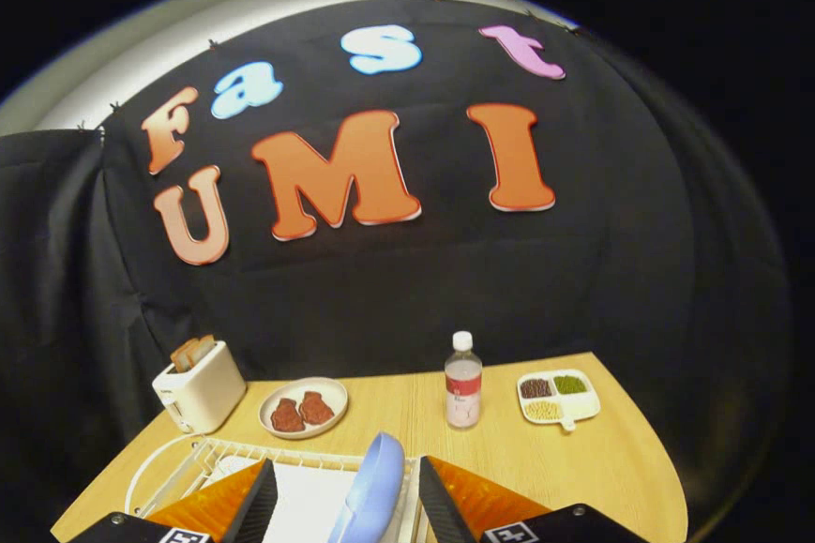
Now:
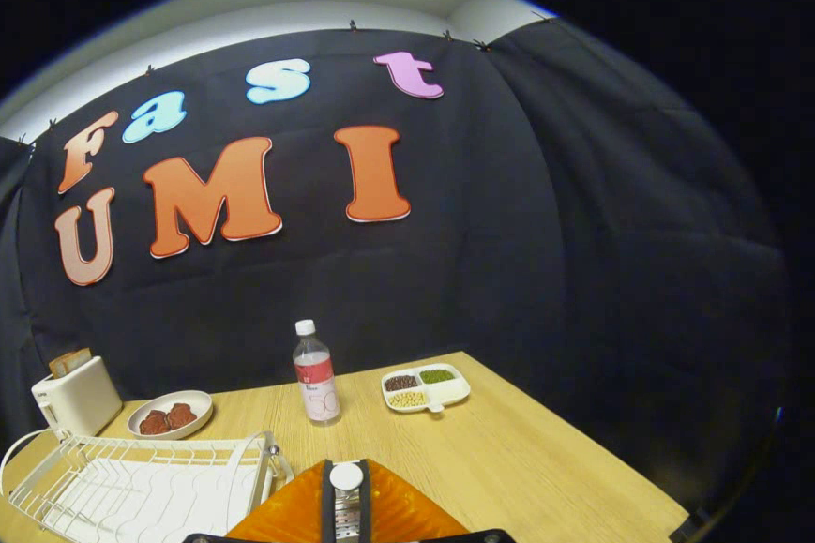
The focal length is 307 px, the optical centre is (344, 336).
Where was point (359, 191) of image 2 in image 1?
[502, 177]
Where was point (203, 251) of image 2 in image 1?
[332, 234]
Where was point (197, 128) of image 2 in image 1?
[302, 100]
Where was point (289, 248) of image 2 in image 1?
[426, 234]
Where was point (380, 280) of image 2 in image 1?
[521, 274]
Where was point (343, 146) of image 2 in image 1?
[479, 125]
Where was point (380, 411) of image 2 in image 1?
[515, 419]
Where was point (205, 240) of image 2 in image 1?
[335, 223]
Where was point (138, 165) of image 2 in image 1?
[241, 141]
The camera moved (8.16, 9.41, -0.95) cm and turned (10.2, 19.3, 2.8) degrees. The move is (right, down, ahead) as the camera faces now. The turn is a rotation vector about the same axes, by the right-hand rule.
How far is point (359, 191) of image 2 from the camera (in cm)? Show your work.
Same point in image 1: (502, 177)
Lens distortion: too large to triangulate
Estimated depth ≈ 63.5 cm
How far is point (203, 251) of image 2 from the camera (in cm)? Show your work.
Same point in image 1: (332, 234)
Lens distortion: too large to triangulate
Estimated depth ≈ 64.8 cm
